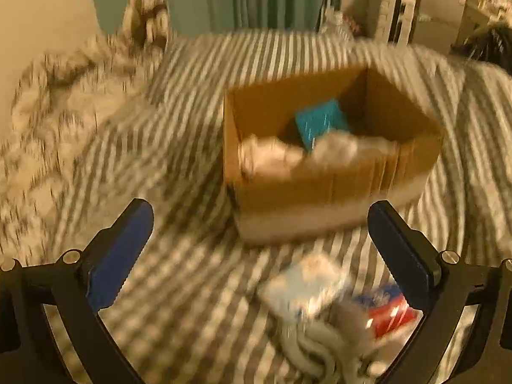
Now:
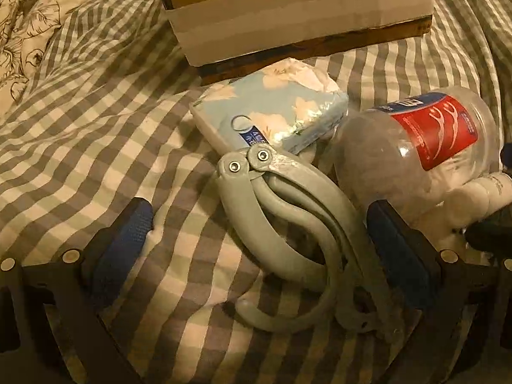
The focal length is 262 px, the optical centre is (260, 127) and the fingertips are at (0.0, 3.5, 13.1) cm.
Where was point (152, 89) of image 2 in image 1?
[207, 245]
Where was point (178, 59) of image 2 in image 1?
[225, 219]
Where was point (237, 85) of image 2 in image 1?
[286, 274]
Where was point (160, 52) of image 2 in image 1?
[206, 205]
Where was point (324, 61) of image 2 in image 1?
[338, 246]
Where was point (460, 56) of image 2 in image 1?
[437, 217]
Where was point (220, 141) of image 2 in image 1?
[280, 314]
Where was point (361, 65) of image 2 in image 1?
[362, 244]
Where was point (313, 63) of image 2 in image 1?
[330, 249]
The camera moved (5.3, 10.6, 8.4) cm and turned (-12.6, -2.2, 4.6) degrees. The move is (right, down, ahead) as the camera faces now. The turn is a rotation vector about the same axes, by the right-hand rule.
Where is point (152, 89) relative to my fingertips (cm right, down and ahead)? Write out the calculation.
Match in image 1: (207, 245)
Lens distortion: too large to triangulate
Depth ≈ 20.9 cm
Right of the camera ≈ -9.2 cm
Down from the camera ≈ -3.2 cm
Offset = (right, down, depth) − fingertips = (-9.2, -3.2, 20.9) − (0.0, 3.5, 13.1) = (-9.2, -6.7, 7.8) cm
Between the fingers? no
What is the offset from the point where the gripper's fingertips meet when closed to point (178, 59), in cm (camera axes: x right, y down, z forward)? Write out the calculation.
Match in image 1: (225, 219)
Lens distortion: too large to triangulate
Depth ≈ 23.1 cm
Right of the camera ≈ -7.6 cm
Down from the camera ≈ -6.3 cm
Offset = (right, down, depth) − fingertips = (-7.6, -6.3, 23.1) − (0.0, 3.5, 13.1) = (-7.6, -9.8, 10.0) cm
Between the fingers? no
